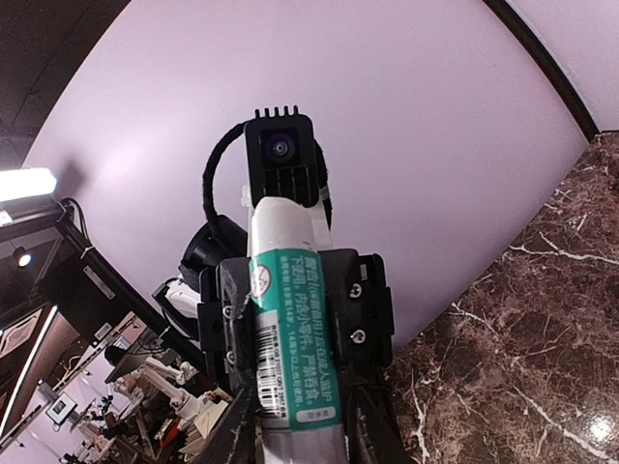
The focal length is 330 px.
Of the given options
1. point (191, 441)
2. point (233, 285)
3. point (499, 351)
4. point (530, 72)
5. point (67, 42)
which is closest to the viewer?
point (233, 285)

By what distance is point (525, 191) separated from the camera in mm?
583

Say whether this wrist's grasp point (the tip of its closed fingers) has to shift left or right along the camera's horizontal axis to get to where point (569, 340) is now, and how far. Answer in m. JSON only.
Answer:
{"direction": "right", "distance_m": 0.340}

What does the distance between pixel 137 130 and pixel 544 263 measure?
788 mm

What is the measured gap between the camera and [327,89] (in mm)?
570

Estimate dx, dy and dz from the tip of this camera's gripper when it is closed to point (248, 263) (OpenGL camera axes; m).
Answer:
(-0.024, 0.038, -0.057)

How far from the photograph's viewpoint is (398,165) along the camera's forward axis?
59.2 cm

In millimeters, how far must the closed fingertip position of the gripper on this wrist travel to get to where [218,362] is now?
86

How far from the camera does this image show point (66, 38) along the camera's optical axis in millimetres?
2069

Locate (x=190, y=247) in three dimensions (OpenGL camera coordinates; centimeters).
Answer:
(-8.6, -1.2, -25.0)

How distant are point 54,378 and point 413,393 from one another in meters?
4.317

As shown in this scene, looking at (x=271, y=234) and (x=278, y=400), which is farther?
(x=271, y=234)

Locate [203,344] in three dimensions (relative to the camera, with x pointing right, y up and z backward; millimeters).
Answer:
(-52, -60, -166)

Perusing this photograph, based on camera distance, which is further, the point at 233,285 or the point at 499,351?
the point at 499,351

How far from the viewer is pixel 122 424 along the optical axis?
2585 mm

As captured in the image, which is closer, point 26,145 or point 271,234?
point 271,234

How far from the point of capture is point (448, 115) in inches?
22.38

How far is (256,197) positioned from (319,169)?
0.037 m

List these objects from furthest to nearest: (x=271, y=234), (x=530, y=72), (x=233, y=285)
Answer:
(x=530, y=72)
(x=233, y=285)
(x=271, y=234)

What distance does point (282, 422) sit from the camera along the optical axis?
78 mm

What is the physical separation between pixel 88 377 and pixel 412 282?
12.292 feet

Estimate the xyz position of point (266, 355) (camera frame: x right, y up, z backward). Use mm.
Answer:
(-9, -33, -86)

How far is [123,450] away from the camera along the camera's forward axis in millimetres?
2223

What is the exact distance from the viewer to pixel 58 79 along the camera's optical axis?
87.01 inches

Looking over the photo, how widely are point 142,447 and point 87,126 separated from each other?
3.299m

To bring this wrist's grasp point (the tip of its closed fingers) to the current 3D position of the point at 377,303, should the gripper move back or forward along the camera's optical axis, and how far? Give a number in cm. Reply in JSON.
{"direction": "forward", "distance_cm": 7.5}

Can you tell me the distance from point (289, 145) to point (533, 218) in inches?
23.63
